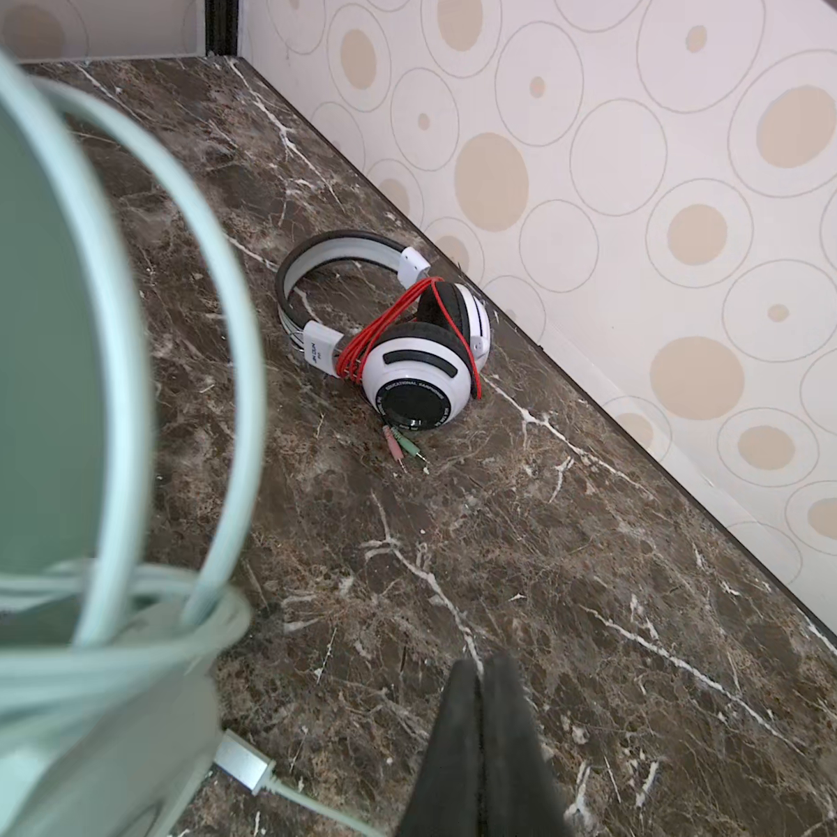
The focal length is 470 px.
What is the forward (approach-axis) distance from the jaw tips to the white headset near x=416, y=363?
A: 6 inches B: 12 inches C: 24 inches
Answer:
B
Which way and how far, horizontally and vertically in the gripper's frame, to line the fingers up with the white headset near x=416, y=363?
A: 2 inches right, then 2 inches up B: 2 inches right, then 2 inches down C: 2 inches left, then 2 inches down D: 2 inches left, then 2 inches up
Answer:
C
